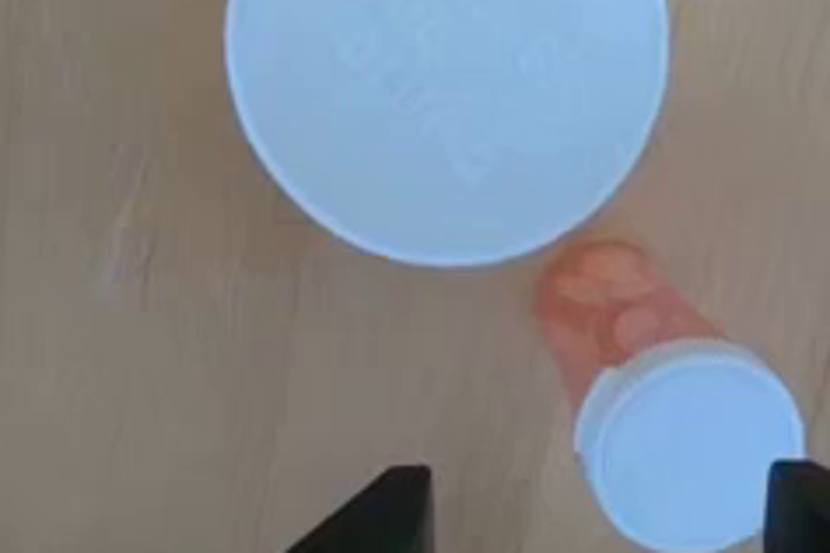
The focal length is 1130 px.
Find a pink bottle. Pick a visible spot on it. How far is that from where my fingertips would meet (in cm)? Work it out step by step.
Where the fingertips would meet: at (611, 512), depth ≈ 10.9 cm
Pink bottle: at (691, 425), depth ≈ 13.1 cm
Forward = object depth − fingertip depth = 13.1 − 10.9 = 2.2 cm
Right of the fingertips ≈ 1.1 cm
Down from the fingertips ≈ -0.6 cm
Total distance = √(forward² + right² + down²) = √(2.2² + 1.1² + (-0.6)²) = 2.5 cm
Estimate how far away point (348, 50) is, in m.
0.111
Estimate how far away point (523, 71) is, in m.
0.112
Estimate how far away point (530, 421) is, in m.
0.198
